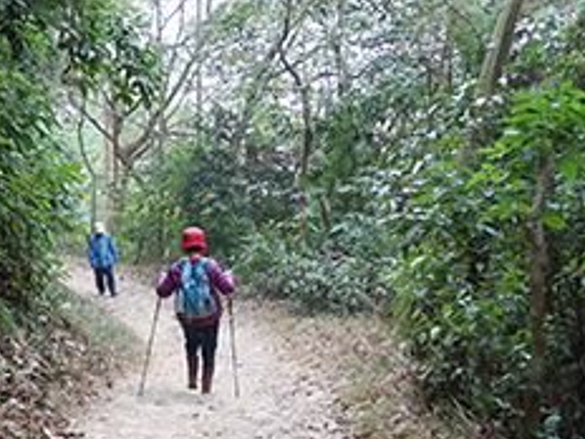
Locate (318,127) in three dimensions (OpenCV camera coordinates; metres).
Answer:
(0.60, -2.32, 19.50)

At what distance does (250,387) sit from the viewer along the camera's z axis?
10890 mm

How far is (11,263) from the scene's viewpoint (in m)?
8.68

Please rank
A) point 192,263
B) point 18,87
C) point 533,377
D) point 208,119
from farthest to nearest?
point 208,119 > point 192,263 > point 18,87 > point 533,377

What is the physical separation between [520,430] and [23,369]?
5067 millimetres

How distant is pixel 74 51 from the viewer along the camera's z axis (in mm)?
8093

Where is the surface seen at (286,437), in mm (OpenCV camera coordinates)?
(-82, 2300, 7872)

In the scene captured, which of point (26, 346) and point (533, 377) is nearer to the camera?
point (533, 377)

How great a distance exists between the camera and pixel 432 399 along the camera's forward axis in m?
7.74

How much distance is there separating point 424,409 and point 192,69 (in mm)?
20104

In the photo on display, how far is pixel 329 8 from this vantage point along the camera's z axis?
63.2ft

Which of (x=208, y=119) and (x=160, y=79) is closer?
(x=160, y=79)

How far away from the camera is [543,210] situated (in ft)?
23.0

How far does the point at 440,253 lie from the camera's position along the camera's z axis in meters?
7.70

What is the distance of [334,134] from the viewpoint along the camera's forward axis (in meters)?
19.4

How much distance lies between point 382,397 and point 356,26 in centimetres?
1171

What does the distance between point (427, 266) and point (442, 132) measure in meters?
1.56

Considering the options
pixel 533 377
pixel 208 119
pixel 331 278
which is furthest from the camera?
pixel 208 119

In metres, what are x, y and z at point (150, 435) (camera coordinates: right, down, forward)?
(-1.48, 2.23, 7.56)

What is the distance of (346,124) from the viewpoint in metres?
18.8

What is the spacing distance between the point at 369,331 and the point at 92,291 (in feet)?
33.9

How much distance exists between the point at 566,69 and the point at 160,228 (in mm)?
20379
